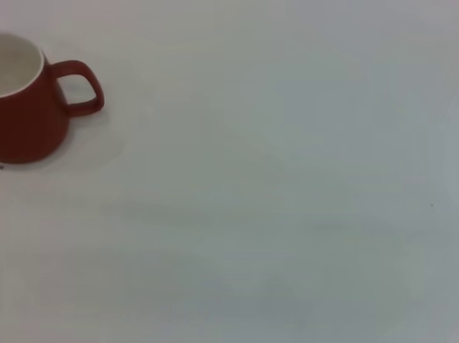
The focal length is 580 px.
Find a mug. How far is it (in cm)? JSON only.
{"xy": [21, 101], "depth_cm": 47.6}
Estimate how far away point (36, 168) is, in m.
0.544
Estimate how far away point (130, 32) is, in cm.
64.4
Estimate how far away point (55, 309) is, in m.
0.478
